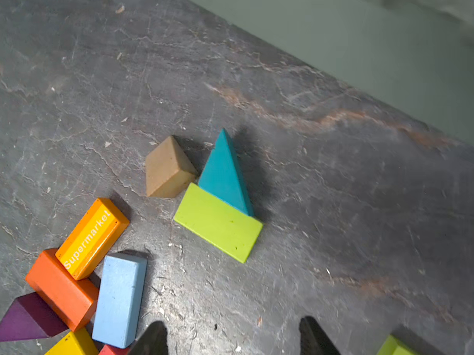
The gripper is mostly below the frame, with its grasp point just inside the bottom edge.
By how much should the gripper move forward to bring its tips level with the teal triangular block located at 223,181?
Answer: Approximately 9.4 cm.
